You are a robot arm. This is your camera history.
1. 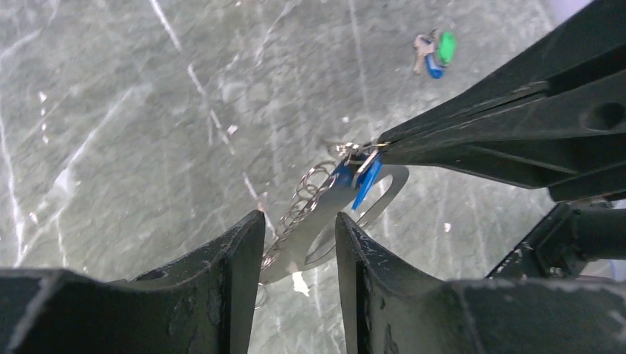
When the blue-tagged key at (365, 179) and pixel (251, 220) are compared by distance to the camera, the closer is pixel (251, 220).
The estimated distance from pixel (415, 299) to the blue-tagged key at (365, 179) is 126 mm.
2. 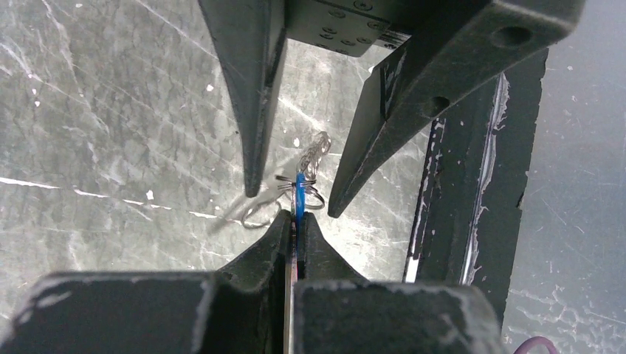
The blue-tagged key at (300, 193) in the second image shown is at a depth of 138 mm.
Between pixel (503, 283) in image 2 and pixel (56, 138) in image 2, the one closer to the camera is pixel (56, 138) in image 2.
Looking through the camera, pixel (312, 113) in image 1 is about 299 mm away.
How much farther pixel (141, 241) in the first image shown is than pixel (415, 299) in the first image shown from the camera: 181 mm.
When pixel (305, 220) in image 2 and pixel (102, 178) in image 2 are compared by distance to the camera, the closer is pixel (305, 220) in image 2.
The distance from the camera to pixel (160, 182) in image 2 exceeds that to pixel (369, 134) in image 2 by 164 mm.
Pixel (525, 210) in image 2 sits 341 mm from the camera.
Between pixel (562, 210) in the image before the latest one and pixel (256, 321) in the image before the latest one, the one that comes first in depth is pixel (256, 321) in the image before the latest one.
